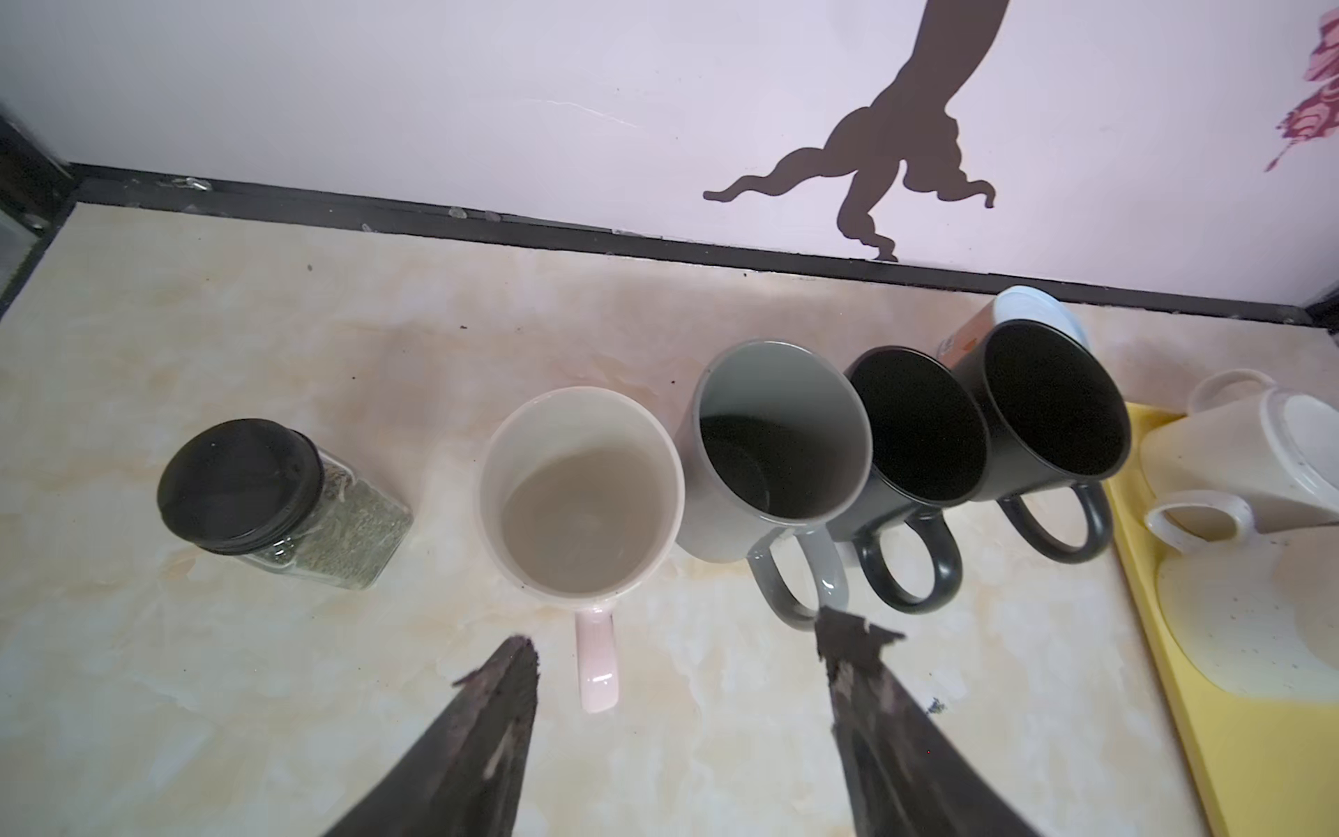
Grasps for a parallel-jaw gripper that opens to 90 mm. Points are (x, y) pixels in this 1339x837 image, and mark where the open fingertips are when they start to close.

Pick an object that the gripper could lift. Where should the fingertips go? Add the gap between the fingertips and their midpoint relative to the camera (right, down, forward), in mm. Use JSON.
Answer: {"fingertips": [[214, 589], [339, 428]], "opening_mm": 65, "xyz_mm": [-156, 38, 184]}

